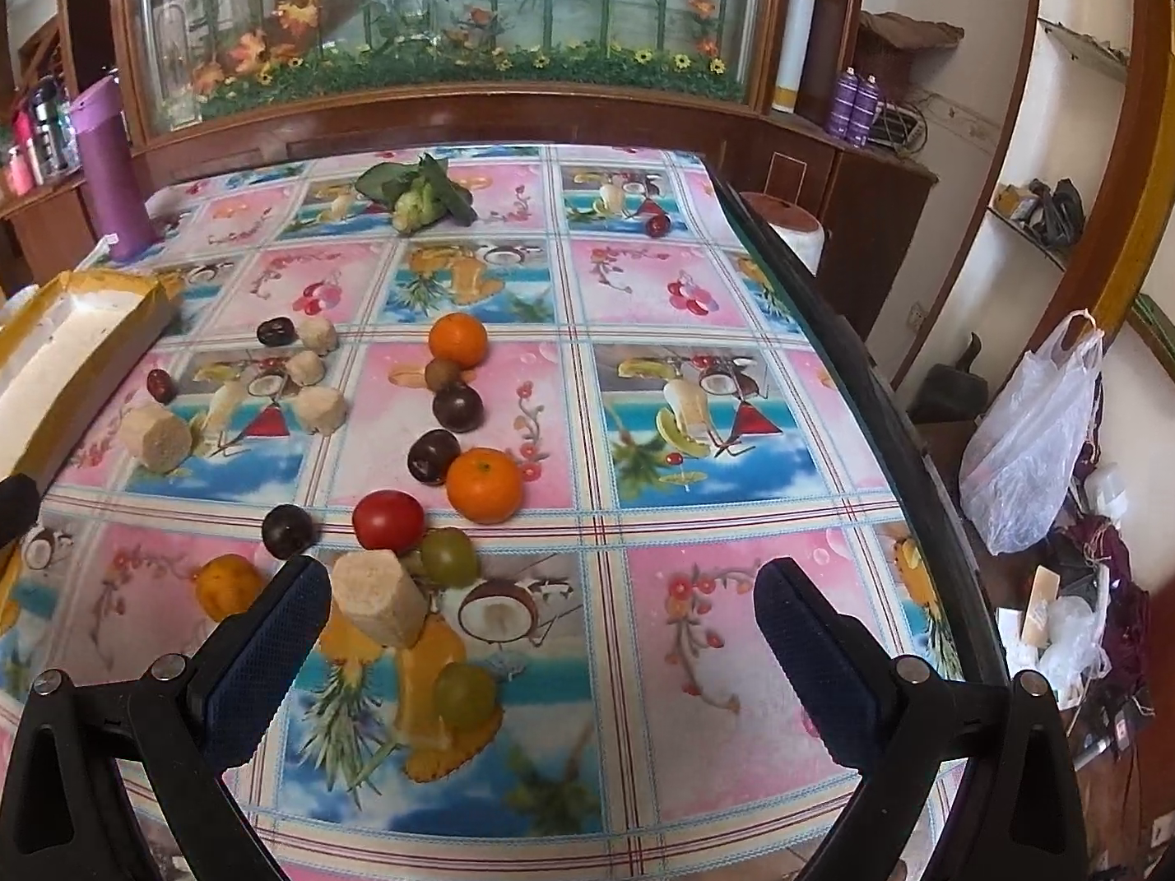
In the horizontal range covered by the bottle at [842, 99] and the small green round fruit at [449, 555], is the bottle at [842, 99] at the right or left end?
Options: left | right
right
If a flashlight at the bottle at [842, 99] were aimed straight at the red tomato at [385, 518], which way across the photo would its beam point, left or right?
Options: right | left
left
Considering only the red tomato at [385, 518] and the bottle at [842, 99], is the red tomato at [385, 518] in the background or the foreground?
Options: the background | the foreground
the foreground
